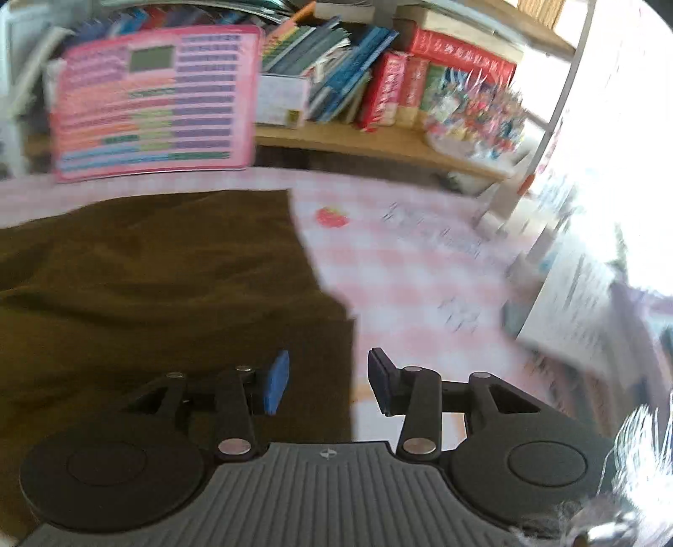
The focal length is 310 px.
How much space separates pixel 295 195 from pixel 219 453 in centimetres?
35.1

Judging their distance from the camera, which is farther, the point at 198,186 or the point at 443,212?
the point at 443,212

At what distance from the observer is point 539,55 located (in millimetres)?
353

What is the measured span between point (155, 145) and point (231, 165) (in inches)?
4.64

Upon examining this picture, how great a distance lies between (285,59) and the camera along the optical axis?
381mm

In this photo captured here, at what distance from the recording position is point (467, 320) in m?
0.276

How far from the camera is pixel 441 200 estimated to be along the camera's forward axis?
43.4cm

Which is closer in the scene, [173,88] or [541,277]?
[541,277]

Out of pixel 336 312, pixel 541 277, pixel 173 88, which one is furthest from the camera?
pixel 173 88

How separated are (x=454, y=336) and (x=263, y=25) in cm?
48.6

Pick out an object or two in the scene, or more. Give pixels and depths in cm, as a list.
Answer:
- tablecloth (420, 274): 31.0 cm

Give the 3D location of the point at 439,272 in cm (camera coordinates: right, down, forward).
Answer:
(11.9, -0.9, 31.7)

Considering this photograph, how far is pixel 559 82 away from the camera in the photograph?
33.1cm

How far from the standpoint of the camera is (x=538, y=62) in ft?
1.178

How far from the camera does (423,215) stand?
391 mm

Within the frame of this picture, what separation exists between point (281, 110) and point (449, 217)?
0.940 ft

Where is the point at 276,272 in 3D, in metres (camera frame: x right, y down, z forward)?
(-0.043, -0.007, 0.267)

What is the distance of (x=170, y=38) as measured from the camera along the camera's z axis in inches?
11.85
